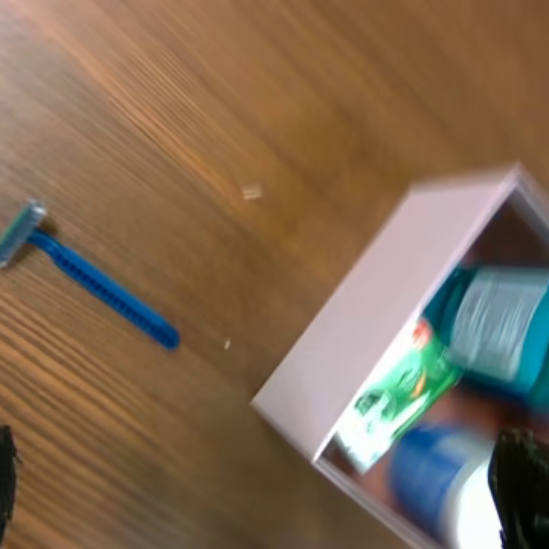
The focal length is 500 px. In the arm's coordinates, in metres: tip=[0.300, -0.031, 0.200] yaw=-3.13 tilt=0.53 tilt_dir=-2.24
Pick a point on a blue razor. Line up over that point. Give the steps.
Blue razor: at (22, 234)
Spot straight below the gripper: (129, 314)
Error right in the picture ≈ -0.057 m
Error up in the picture ≈ 0.047 m
Picture right, in the arm's axes = (cos(yaw), sin(yaw)) = (cos(-3.13), sin(-3.13)) = (-1.000, -0.012)
Picture up, in the arm's axes = (-sin(yaw), cos(yaw)) = (0.012, -1.000)
Move = error right × picture right + error up × picture up = -0.057 × (-1.000, -0.012) + 0.047 × (0.012, -1.000) = (0.058, -0.046) m
Goal = tip + move = (0.300, -0.031) + (0.058, -0.046) = (0.358, -0.077) m
Distance to move = √(0.058² + (-0.046)²) = 0.074 m
Lined up before moving (within 0.02 m)? 0.074 ≥ 0.02, so no
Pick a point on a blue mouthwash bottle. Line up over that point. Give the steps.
Blue mouthwash bottle: at (531, 322)
Spot straight below the gripper: (129, 314)
Error right in the picture ≈ 0.205 m
Error up in the picture ≈ 0.000 m
Picture right, in the arm's axes = (cos(yaw), sin(yaw)) = (cos(-3.13), sin(-3.13)) = (-1.000, -0.012)
Picture up, in the arm's axes = (-sin(yaw), cos(yaw)) = (0.012, -1.000)
Move = error right × picture right + error up × picture up = 0.205 × (-1.000, -0.012) + 0.000 × (0.012, -1.000) = (-0.205, -0.002) m
Goal = tip + move = (0.300, -0.031) + (-0.205, -0.002) = (0.095, -0.033) m
Distance to move = √((-0.205)² + (-0.002)²) = 0.205 m
Lined up before moving (within 0.02 m)? 0.205 ≥ 0.02, so no
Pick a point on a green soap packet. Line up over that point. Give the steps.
Green soap packet: at (398, 395)
Spot straight below the gripper: (129, 314)
Error right in the picture ≈ 0.153 m
Error up in the picture ≈ -0.049 m
Picture right, in the arm's axes = (cos(yaw), sin(yaw)) = (cos(-3.13), sin(-3.13)) = (-1.000, -0.012)
Picture up, in the arm's axes = (-sin(yaw), cos(yaw)) = (0.012, -1.000)
Move = error right × picture right + error up × picture up = 0.153 × (-1.000, -0.012) + (-0.049) × (0.012, -1.000) = (-0.154, 0.047) m
Goal = tip + move = (0.300, -0.031) + (-0.154, 0.047) = (0.146, 0.016) m
Distance to move = √((-0.154)² + 0.047²) = 0.161 m
Lined up before moving (within 0.02 m)? 0.161 ≥ 0.02, so no
